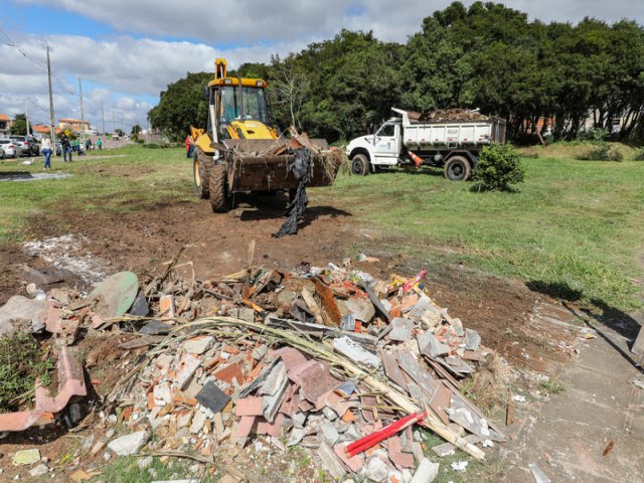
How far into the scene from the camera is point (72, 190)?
41.7 feet

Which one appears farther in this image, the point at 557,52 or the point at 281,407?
the point at 557,52

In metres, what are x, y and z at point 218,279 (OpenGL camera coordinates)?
(-1.33, -0.49, -5.37)

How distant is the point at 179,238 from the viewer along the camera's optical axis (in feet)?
25.7

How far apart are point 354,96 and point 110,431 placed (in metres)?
30.5

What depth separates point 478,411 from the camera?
3.59 meters

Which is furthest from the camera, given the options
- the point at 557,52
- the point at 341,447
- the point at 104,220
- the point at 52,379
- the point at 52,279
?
the point at 557,52

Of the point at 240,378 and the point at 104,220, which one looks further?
the point at 104,220

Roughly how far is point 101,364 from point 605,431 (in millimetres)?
4563

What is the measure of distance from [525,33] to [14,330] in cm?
3860

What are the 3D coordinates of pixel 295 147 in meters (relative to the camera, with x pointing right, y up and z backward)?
(-0.53, 1.88, -8.34)

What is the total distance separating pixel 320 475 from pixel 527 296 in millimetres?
4257

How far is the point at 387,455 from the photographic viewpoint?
315 centimetres

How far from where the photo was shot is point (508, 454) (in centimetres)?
325

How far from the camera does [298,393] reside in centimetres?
351

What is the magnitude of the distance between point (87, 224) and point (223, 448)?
711 centimetres

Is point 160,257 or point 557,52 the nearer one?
point 160,257

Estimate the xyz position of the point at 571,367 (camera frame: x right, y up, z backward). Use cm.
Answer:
(261, -133, -438)

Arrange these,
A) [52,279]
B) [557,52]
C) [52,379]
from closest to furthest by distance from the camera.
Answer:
[52,379] < [52,279] < [557,52]

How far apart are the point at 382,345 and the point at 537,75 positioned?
92.7 ft

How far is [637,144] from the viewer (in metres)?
30.2

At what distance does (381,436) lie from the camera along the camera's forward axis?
3215mm

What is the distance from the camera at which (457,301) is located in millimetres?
5617
